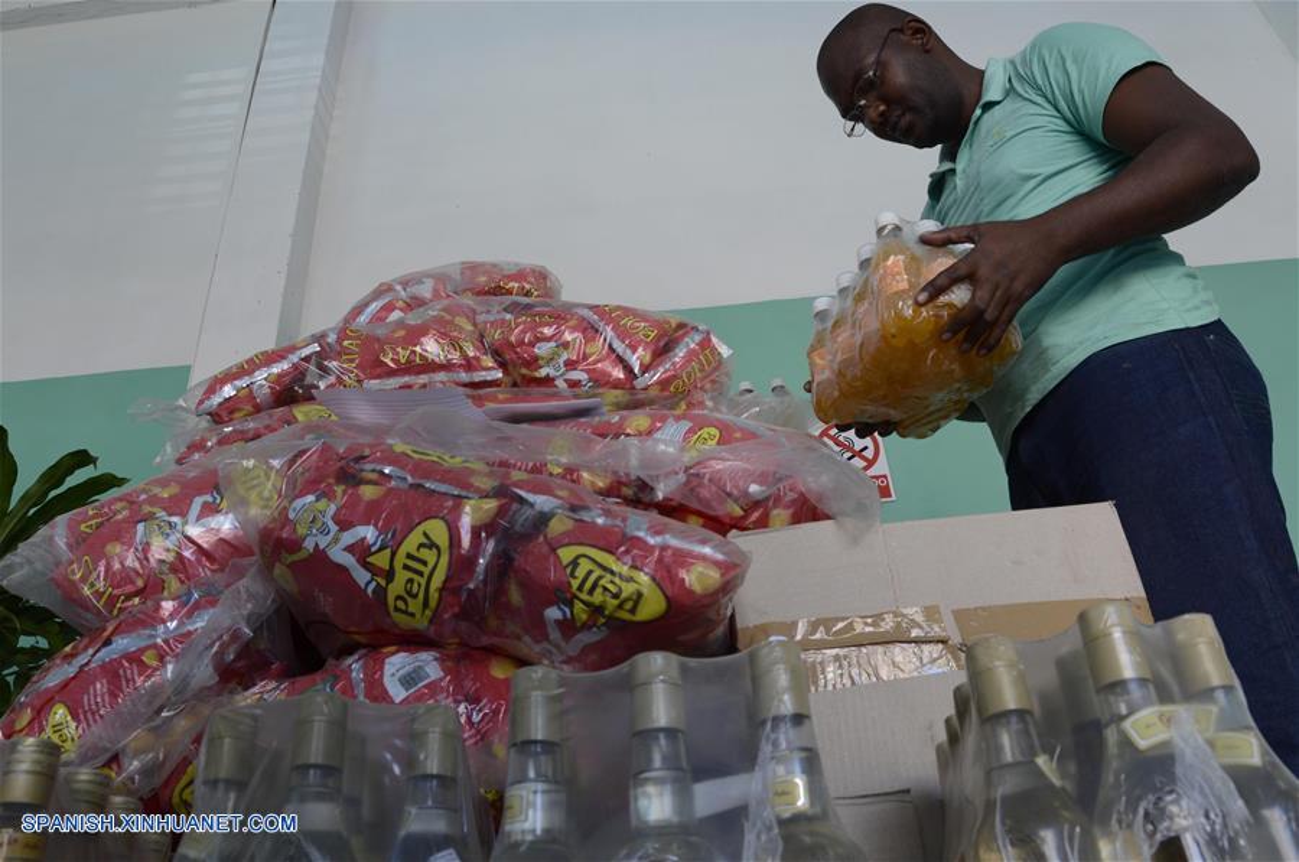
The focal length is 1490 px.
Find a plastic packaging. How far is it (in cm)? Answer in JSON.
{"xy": [477, 357], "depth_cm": 171.7}
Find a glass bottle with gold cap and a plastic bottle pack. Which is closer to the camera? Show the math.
Glass bottle with gold cap: at (534, 773), depth ≈ 101.1 cm
Plastic bottle pack: at (897, 340), depth ≈ 143.1 cm
Compare the depths: 101.1 < 143.1
Answer: glass bottle with gold cap
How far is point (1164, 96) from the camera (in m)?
1.45
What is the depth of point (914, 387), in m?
1.48
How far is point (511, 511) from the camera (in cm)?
126.0
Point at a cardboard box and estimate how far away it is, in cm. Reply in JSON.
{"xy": [917, 637], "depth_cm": 128.8}
